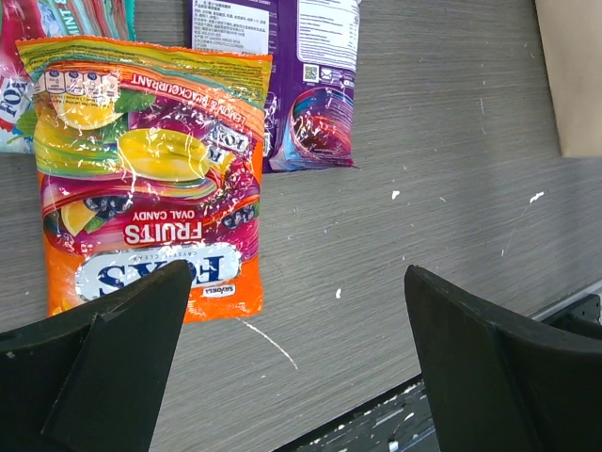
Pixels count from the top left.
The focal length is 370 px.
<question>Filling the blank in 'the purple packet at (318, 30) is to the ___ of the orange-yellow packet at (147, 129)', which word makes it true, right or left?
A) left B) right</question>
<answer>B</answer>
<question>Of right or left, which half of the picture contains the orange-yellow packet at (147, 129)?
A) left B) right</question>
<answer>A</answer>
